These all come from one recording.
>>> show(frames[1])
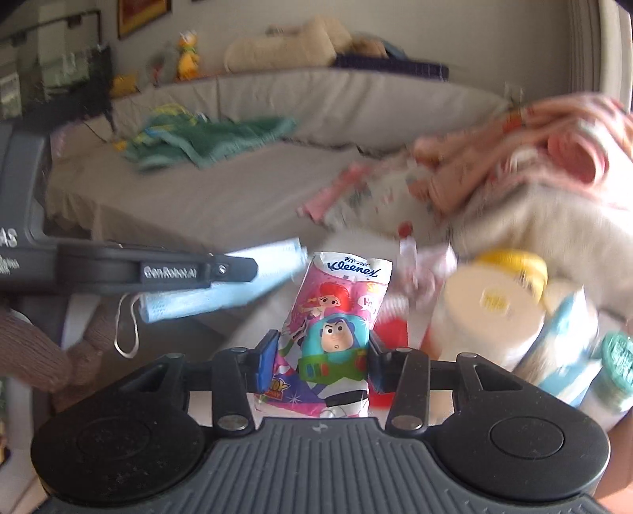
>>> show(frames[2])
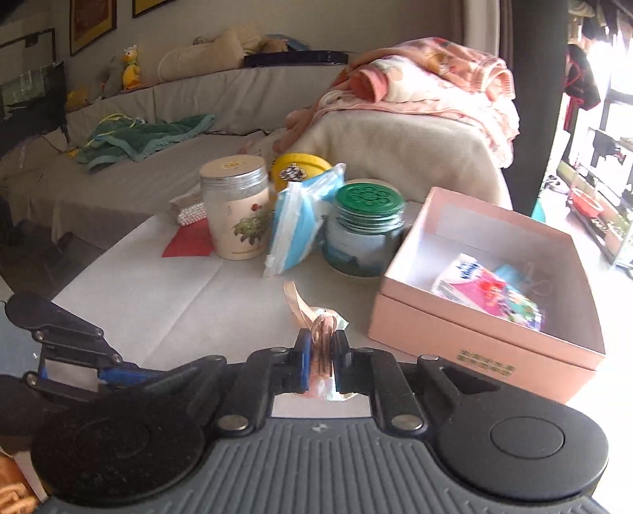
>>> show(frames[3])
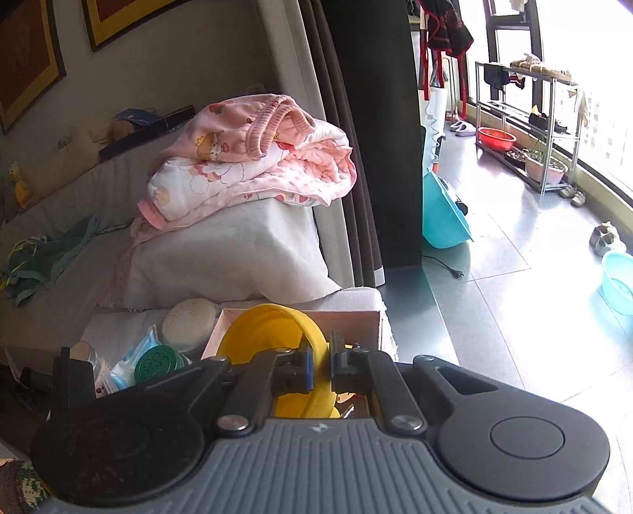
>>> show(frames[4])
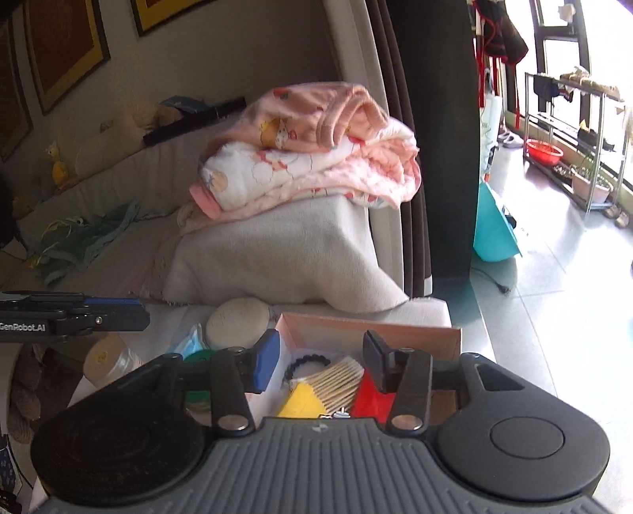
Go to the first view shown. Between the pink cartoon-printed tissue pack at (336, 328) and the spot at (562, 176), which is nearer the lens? the pink cartoon-printed tissue pack at (336, 328)
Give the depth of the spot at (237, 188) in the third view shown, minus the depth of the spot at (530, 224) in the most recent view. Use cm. -88.2cm
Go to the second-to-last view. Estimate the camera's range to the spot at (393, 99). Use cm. 73.4cm
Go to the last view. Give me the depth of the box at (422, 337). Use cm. 27.8cm
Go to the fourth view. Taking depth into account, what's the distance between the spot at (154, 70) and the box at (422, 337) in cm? 137.2cm
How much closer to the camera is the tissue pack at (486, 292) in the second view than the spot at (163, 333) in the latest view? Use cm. 19.5cm
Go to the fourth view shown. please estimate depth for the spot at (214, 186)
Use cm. 33.5cm
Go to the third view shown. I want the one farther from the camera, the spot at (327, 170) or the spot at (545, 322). the spot at (545, 322)
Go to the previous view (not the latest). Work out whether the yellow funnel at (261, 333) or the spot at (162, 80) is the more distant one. the spot at (162, 80)
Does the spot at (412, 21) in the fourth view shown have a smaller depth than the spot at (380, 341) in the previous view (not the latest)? nope
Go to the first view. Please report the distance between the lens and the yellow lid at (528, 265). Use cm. 21.9cm
